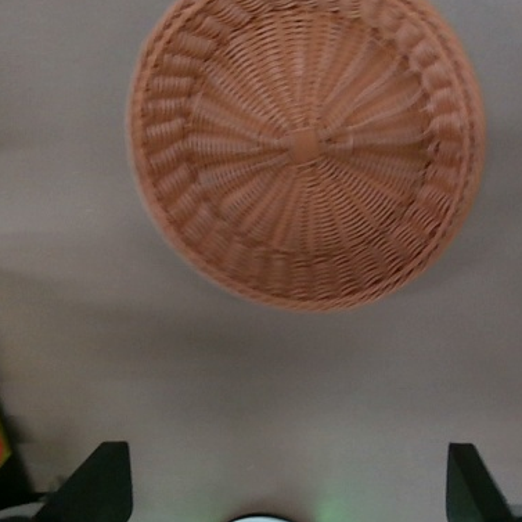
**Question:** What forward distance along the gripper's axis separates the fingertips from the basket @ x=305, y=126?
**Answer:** About 33.8cm.

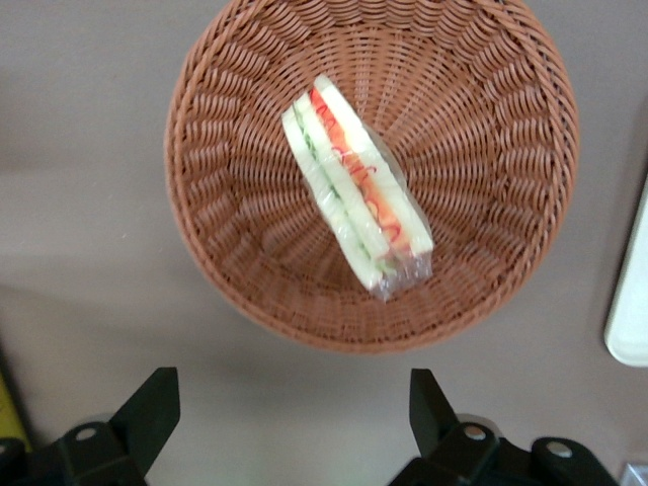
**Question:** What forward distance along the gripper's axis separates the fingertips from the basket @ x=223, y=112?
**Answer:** About 15.9cm.

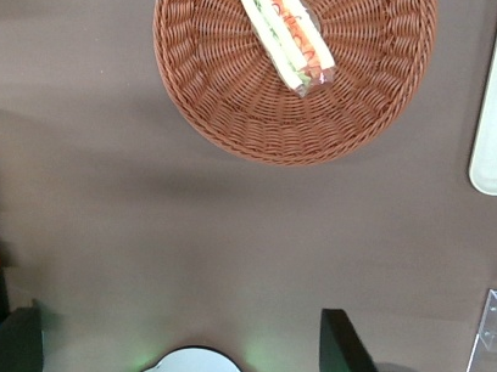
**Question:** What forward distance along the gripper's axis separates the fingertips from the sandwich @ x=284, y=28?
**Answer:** About 31.6cm.

